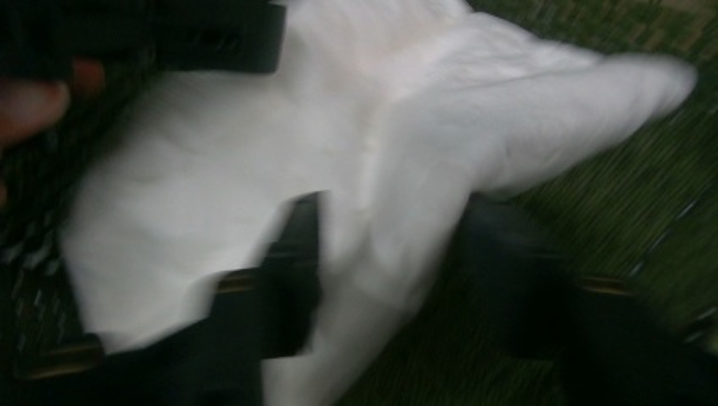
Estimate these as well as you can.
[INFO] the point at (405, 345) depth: 19 cm
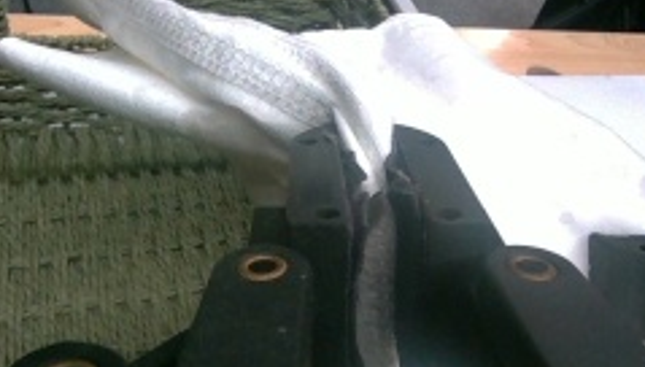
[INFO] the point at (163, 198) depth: 32 cm
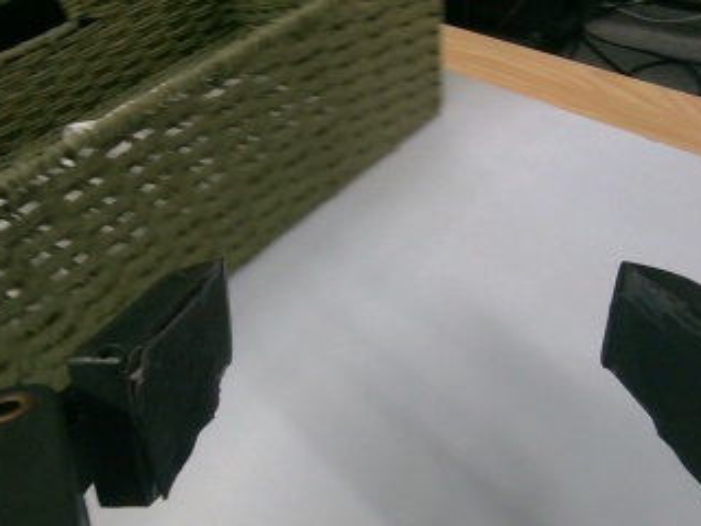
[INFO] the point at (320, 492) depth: 20 cm
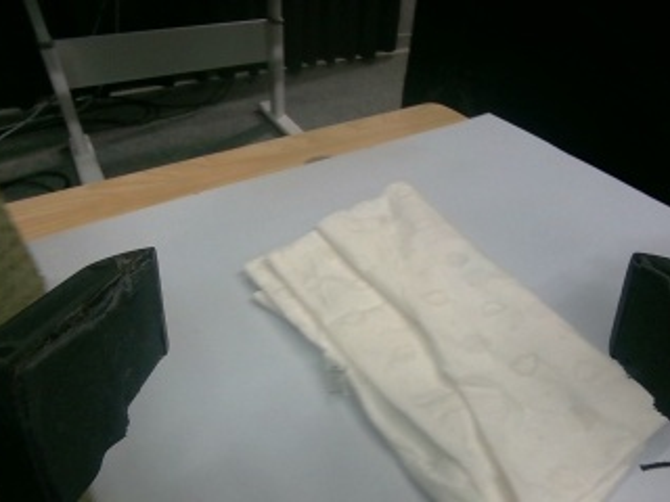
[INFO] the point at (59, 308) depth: 7 cm
